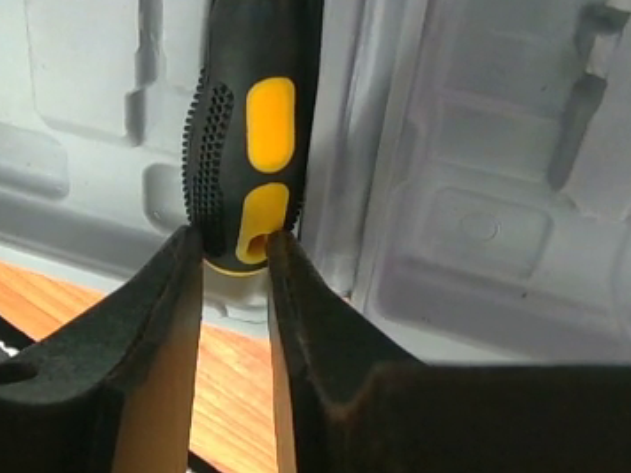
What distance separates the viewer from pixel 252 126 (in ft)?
0.419

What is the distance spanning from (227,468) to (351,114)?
154 mm

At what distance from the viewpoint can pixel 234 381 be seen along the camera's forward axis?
0.214 metres

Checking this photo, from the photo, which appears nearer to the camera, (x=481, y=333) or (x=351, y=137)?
(x=351, y=137)

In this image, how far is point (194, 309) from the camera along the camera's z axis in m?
0.135

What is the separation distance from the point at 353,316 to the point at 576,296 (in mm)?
75

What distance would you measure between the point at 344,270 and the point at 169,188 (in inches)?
1.87

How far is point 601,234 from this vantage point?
5.75 inches

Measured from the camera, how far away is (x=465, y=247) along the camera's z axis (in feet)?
0.507

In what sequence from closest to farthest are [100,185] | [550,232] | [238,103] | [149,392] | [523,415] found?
[523,415]
[149,392]
[238,103]
[550,232]
[100,185]

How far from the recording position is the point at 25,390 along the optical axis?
0.216 feet

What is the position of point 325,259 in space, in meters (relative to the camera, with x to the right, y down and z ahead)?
(0.002, 0.005, 0.148)

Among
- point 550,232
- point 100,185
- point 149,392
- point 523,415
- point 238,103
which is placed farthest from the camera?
point 100,185

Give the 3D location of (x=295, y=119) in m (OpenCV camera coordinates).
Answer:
(-0.004, -0.022, 0.129)

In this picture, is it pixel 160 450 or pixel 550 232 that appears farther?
pixel 550 232

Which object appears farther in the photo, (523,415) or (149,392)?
(149,392)

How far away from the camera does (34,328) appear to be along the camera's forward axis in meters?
0.226

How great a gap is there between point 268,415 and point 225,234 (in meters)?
0.093

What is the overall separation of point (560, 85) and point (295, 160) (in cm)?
5.2

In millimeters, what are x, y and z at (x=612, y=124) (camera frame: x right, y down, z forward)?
(53, -20, 125)

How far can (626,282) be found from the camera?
15.1 cm

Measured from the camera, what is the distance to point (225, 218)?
0.461 feet
